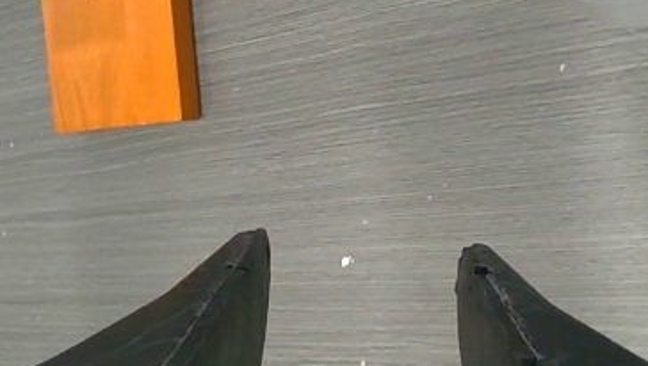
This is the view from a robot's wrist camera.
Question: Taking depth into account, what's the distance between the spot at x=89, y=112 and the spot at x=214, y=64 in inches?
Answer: 4.0 in

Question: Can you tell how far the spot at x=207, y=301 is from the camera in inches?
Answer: 4.2 in

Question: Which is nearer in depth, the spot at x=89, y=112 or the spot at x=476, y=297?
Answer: the spot at x=476, y=297

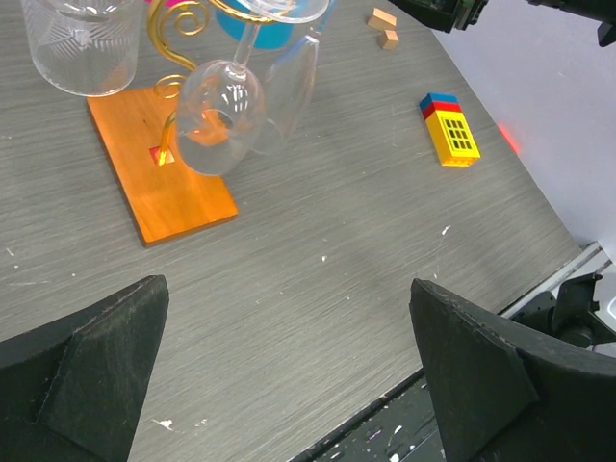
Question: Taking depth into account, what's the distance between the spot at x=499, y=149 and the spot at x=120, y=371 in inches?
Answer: 33.9 in

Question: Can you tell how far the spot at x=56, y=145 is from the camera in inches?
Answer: 19.3 in

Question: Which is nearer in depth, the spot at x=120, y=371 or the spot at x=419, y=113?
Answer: the spot at x=120, y=371

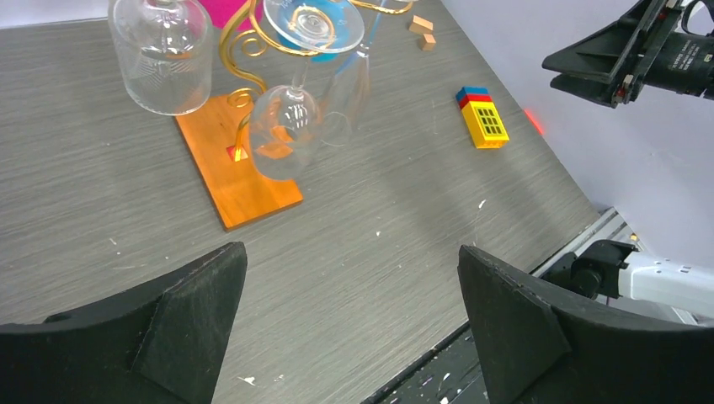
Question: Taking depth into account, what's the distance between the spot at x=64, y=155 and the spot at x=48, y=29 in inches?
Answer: 8.7 in

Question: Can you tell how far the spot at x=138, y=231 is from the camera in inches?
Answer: 18.6 in

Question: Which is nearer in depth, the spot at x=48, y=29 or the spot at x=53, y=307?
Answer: the spot at x=53, y=307

